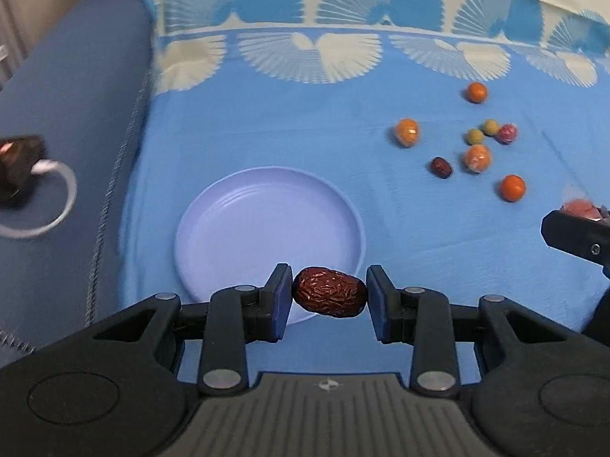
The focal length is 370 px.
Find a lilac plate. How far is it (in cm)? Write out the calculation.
Position in the image: (256, 219)
Endpoints: (174, 244), (356, 212)
Apparent size = sqrt((356 - 174)**2 + (244 - 212)**2) = 185 px
True size ~ 20.4 cm
Depth = focal length * true size / apparent size = 370 * 20.4 / 185 = 40.8 cm
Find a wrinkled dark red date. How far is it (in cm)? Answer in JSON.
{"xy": [327, 291], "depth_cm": 13.1}
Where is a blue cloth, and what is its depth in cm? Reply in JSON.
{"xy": [79, 93], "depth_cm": 35.5}
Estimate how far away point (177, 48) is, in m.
0.61
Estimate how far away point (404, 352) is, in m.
0.33
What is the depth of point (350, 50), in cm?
67.1
